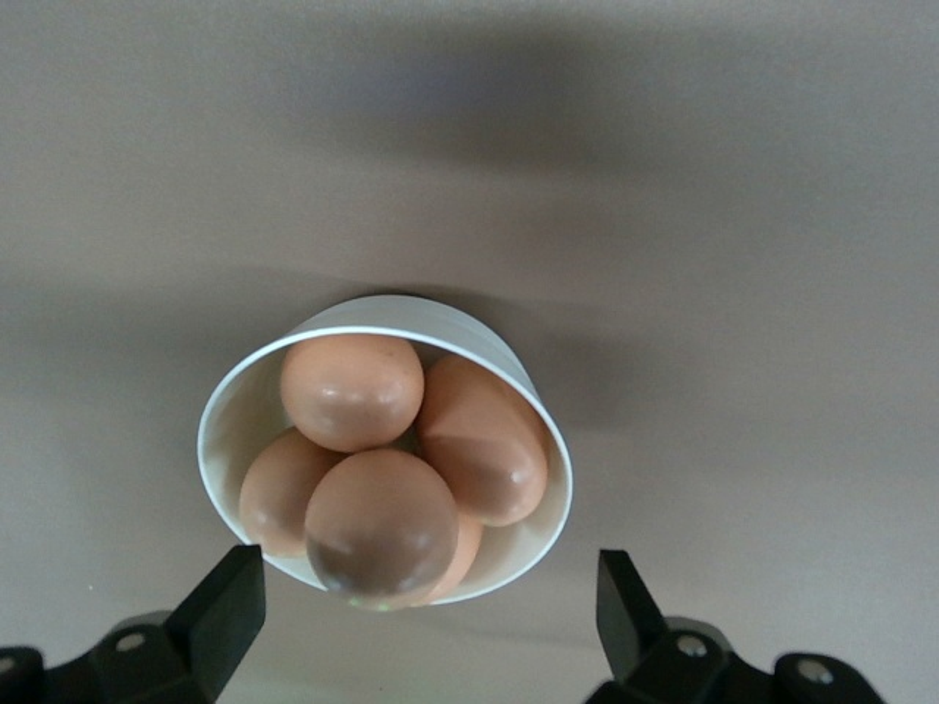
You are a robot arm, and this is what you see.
Relative to the end effector, the bowl near (242,417) falls on the left.
With respect to the fingers, the small smooth orange-brown oval egg near (349,387) is located on the left.
